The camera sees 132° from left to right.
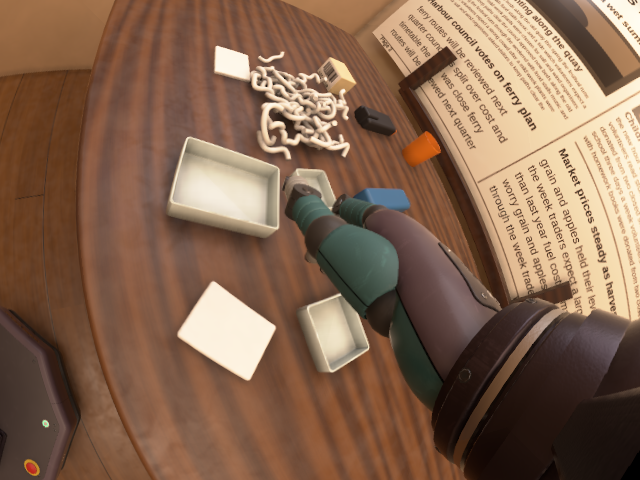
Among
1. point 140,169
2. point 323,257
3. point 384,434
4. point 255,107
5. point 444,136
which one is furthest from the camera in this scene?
point 444,136

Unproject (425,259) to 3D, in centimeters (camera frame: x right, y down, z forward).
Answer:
(3.8, 0.7, 9.5)

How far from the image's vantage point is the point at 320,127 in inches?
19.21

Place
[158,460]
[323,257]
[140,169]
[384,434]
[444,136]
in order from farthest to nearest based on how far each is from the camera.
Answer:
[444,136]
[384,434]
[140,169]
[158,460]
[323,257]

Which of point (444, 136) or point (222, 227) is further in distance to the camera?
point (444, 136)

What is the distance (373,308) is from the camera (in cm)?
9.7

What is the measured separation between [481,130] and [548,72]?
40.8 cm

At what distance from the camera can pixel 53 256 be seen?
656 mm

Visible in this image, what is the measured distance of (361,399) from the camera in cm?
38.0

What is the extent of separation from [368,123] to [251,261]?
509 mm

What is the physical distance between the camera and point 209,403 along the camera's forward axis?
9.98 inches

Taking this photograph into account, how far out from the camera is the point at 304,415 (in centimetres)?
31.5

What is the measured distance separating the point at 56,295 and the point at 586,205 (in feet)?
6.266

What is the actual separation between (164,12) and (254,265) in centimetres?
61.7

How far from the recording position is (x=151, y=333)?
246mm

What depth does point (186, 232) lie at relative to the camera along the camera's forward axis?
0.314m

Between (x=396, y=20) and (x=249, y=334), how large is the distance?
1572mm

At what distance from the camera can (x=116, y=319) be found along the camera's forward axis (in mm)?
227

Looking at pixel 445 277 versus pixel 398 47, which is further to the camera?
pixel 398 47

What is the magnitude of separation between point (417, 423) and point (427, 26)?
154.0 cm

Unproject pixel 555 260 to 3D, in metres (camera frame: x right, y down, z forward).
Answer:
(0.909, 0.079, 0.795)

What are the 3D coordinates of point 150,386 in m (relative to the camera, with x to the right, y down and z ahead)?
(-0.176, 0.152, 0.222)
